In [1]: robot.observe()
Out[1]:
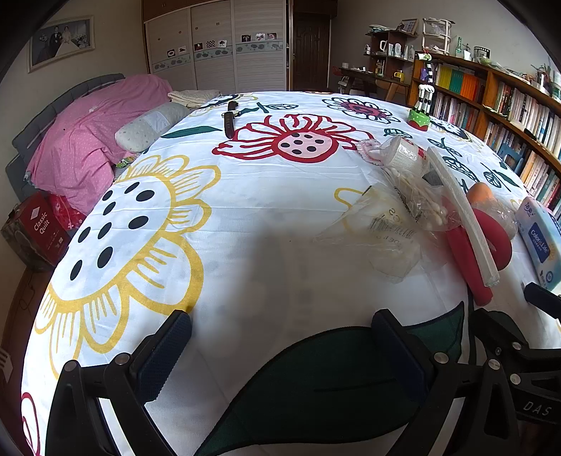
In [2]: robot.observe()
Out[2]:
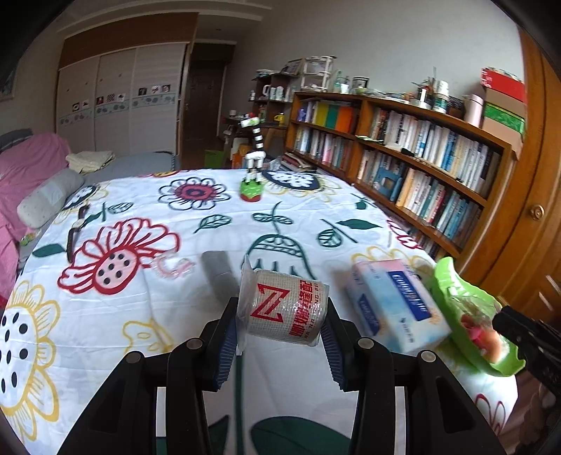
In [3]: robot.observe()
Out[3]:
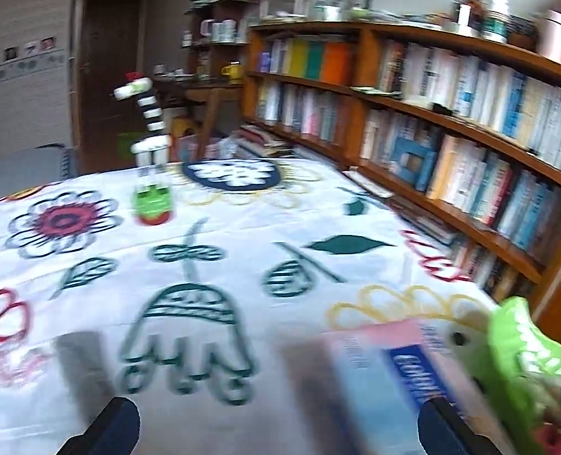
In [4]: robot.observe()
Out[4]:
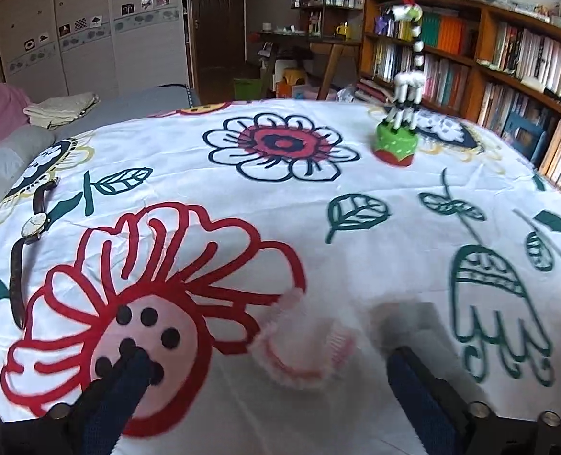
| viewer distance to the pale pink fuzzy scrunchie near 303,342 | 5.5 inches. |
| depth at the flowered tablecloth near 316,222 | 8.0 inches. |
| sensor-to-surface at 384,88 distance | 53.7 inches. |
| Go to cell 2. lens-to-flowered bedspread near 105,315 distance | 6.7 inches. |
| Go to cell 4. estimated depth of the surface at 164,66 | 109.2 inches. |
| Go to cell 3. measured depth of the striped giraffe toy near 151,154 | 13.5 inches. |
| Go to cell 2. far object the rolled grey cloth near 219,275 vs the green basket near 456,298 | The green basket. |
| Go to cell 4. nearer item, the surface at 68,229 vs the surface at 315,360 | The surface at 315,360. |
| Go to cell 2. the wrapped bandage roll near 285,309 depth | 4.0 inches. |
